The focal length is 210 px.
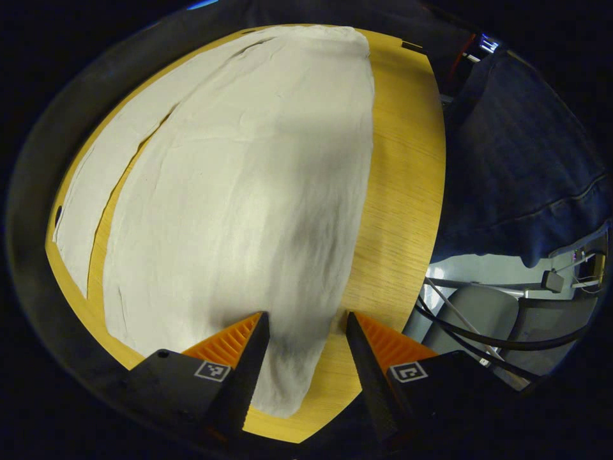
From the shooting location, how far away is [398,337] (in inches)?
3.80

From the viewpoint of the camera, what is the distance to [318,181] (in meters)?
0.154

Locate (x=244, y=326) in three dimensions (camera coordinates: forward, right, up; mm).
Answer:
(116, -41, -71)

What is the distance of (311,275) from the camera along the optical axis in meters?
0.141

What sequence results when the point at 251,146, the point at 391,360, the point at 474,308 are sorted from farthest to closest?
the point at 474,308 > the point at 251,146 > the point at 391,360

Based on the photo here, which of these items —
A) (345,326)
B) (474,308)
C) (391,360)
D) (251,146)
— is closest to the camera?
(391,360)

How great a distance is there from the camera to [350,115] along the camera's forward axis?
0.549ft

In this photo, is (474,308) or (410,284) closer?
(410,284)

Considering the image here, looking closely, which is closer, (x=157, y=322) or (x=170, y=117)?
(x=157, y=322)

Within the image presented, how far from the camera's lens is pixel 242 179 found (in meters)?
0.156

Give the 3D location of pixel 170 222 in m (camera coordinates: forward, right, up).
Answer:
(0.154, -0.122, 0.009)

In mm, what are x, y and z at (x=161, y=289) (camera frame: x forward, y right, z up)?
(142, -129, -59)

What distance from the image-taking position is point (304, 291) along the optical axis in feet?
0.457

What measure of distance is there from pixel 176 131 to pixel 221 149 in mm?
83

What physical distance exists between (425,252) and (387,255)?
0.111ft

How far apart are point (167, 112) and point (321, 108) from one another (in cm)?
20.4

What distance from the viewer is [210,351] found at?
83mm

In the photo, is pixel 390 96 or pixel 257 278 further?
pixel 390 96

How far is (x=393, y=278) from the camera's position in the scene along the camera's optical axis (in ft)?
0.458

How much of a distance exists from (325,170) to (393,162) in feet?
0.203

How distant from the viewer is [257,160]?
0.520ft

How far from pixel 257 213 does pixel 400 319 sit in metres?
0.145

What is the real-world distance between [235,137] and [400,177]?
0.153m
